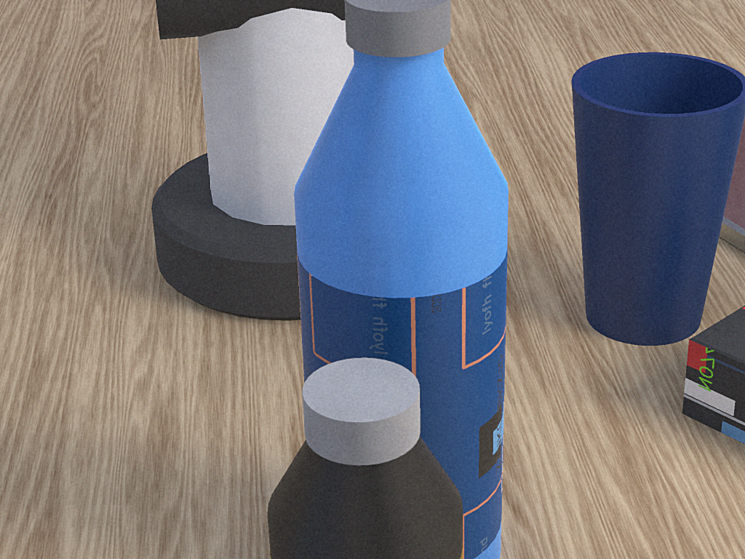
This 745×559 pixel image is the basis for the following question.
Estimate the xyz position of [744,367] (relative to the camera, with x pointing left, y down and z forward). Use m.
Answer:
(-0.138, 0.033, 0.546)

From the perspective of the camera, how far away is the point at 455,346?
1.437ft

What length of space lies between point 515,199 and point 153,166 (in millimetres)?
198

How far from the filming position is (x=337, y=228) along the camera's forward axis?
0.422 meters

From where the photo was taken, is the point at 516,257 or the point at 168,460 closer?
the point at 168,460

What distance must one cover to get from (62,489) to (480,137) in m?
0.220

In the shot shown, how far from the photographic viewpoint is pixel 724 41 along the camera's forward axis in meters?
0.946

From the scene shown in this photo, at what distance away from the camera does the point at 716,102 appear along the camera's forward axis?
2.011 ft

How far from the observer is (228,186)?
65.6cm

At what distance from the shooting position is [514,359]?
61.8cm

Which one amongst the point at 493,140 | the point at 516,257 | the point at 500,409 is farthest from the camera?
the point at 493,140

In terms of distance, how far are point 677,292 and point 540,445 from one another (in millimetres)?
97

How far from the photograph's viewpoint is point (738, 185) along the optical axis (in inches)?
28.81

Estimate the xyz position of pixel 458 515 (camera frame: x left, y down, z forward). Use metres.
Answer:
(-0.023, 0.062, 0.388)

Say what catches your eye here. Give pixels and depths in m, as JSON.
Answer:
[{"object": "cup", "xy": [652, 188], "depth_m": 0.581}]

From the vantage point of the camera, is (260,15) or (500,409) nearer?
(500,409)

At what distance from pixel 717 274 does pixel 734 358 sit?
134 mm

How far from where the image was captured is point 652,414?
579 millimetres
